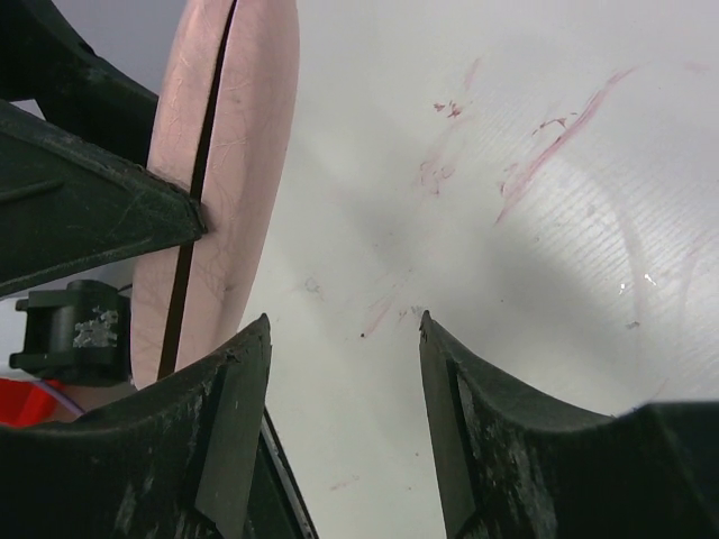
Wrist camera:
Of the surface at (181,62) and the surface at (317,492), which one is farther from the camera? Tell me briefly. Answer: It would be the surface at (317,492).
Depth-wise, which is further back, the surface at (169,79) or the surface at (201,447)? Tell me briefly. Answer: The surface at (169,79) is the more distant one.
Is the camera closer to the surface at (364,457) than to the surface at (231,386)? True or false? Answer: False
